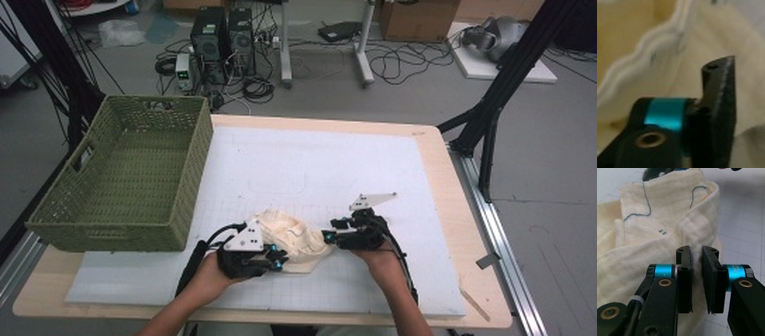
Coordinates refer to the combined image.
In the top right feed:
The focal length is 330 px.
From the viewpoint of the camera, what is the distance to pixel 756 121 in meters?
0.113

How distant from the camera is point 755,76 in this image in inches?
4.96

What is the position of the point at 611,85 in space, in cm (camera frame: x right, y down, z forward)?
(-2.3, 0.0, 12.0)

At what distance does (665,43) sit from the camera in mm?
136

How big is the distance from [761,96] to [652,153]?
6.5 centimetres

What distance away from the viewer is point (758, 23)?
152 millimetres

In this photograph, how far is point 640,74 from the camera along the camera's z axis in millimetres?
125

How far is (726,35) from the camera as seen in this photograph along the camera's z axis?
0.147 metres

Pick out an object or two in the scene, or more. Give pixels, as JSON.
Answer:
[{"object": "cloth", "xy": [603, 41]}]

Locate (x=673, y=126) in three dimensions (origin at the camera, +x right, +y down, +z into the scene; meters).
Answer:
(-0.001, 0.009, 0.074)

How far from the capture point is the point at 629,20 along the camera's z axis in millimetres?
144

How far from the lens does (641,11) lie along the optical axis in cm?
14.5
